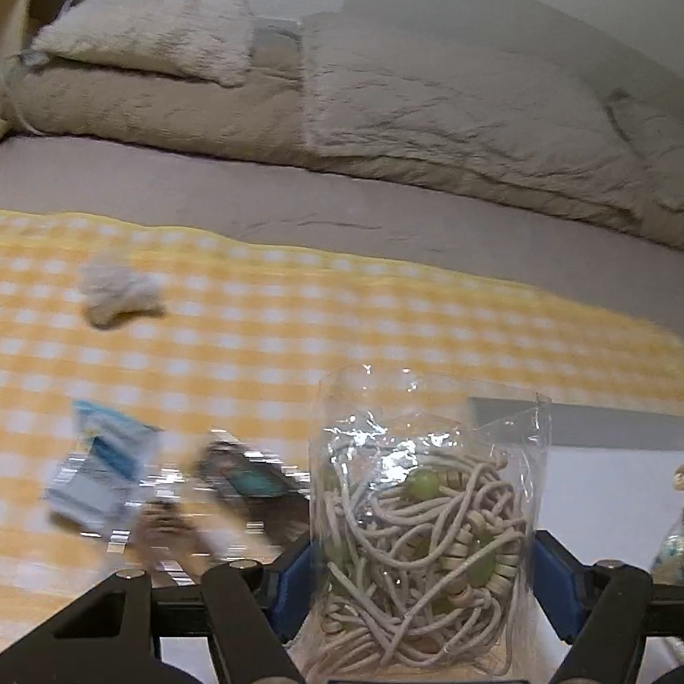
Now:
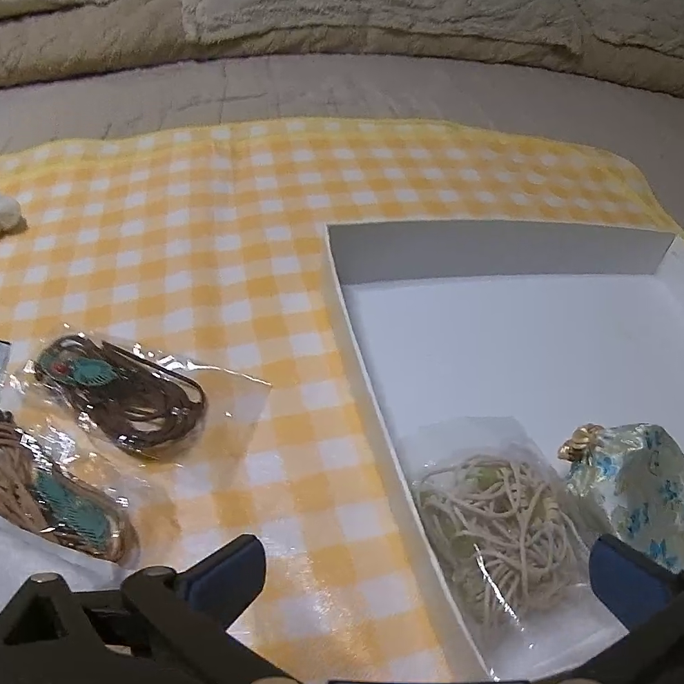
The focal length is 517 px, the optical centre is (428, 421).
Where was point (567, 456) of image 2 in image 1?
hidden
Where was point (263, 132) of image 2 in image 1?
[383, 271]
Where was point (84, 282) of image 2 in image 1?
[230, 389]
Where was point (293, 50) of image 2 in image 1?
[396, 179]
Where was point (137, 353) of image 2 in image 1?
[291, 472]
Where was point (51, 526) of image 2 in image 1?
hidden
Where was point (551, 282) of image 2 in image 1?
[616, 456]
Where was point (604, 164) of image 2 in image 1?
[658, 340]
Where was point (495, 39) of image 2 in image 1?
[571, 197]
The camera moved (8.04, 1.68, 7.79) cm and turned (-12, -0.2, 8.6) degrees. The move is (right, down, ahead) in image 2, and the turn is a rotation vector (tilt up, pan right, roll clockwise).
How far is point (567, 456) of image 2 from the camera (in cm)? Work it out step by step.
Same point in image 1: hidden, so can't triangulate
Depth by eye ≈ 25.0 cm
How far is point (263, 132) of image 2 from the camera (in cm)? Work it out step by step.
Same point in image 1: (383, 271)
Lens distortion: too large to triangulate
Depth by eye ≈ 43.7 cm
